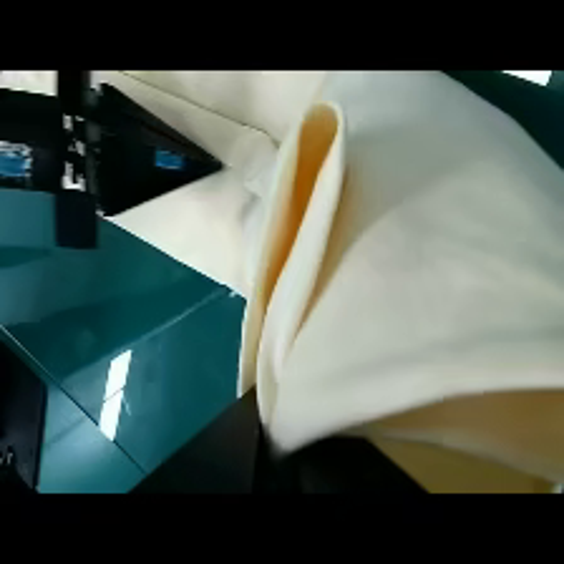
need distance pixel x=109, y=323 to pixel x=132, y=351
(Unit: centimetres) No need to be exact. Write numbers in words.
four centimetres
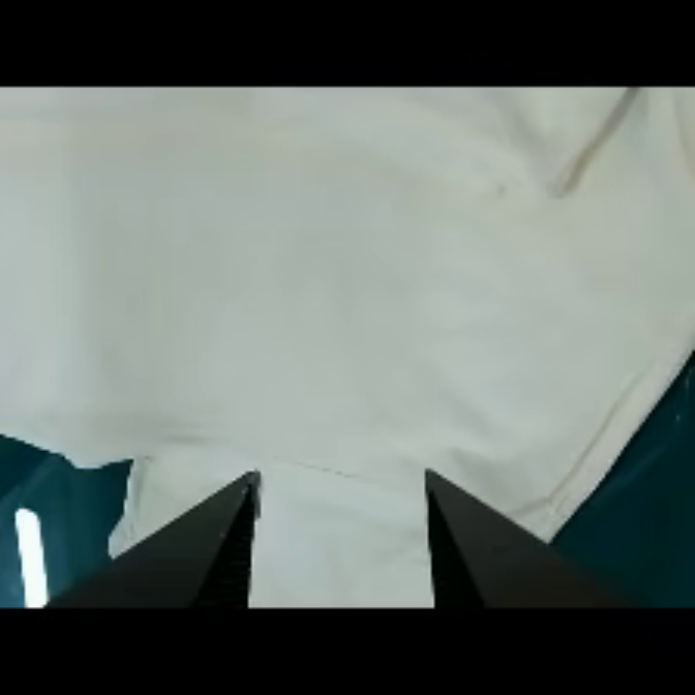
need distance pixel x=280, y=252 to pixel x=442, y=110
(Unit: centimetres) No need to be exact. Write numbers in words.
ten centimetres
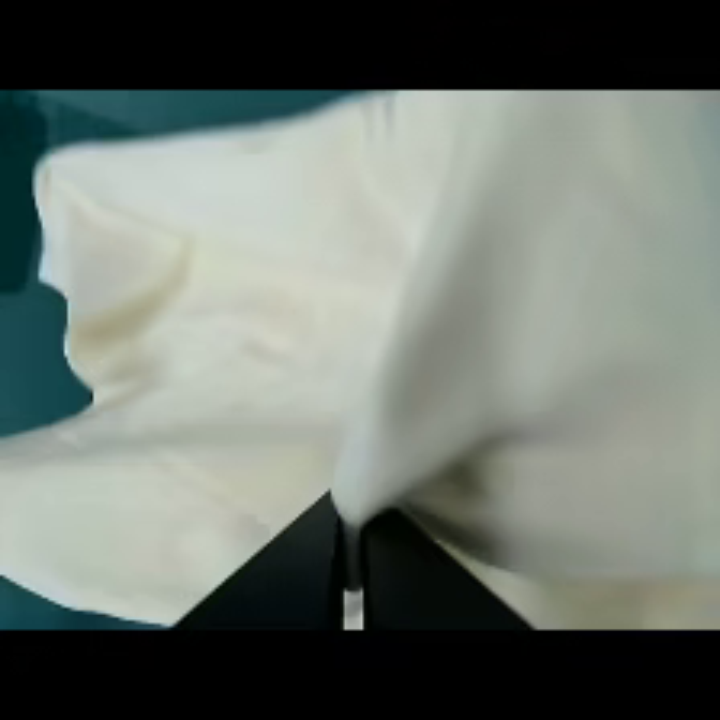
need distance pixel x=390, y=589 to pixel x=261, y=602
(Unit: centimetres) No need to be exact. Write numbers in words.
two centimetres
